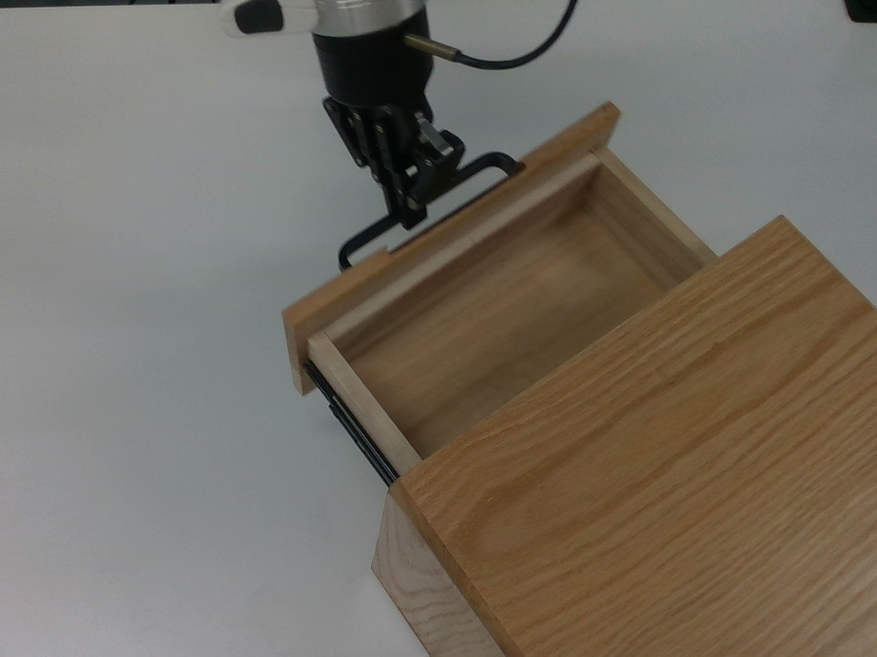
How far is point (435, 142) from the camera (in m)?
0.562
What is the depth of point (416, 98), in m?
0.551
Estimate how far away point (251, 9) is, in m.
0.512
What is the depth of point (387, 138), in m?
0.579
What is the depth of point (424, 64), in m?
0.544
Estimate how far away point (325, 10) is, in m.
0.498
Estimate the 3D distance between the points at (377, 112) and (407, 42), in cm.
6.4
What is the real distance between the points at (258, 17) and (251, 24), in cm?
0.7
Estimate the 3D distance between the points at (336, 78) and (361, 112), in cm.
5.0
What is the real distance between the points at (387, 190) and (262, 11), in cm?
17.8
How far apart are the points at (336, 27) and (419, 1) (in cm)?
5.3
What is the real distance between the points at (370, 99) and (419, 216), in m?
0.122
